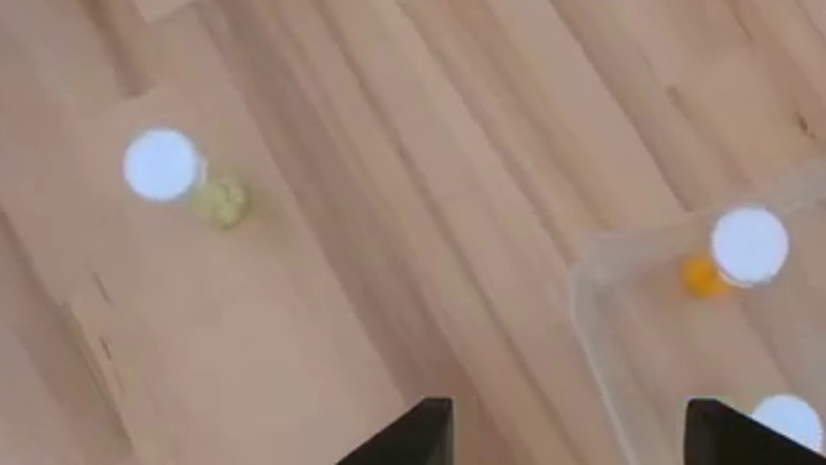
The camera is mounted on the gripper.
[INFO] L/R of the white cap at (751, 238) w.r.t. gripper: Right
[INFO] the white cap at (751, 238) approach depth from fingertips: 15.6 cm
